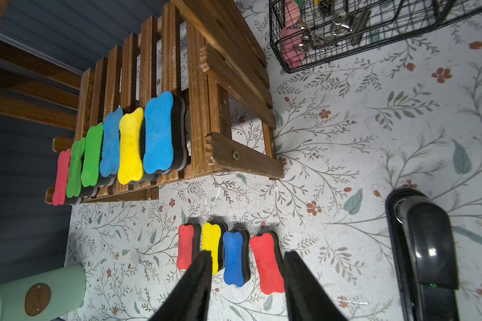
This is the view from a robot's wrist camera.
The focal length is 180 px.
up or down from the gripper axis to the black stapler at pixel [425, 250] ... down
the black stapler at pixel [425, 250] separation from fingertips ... 16.1 cm
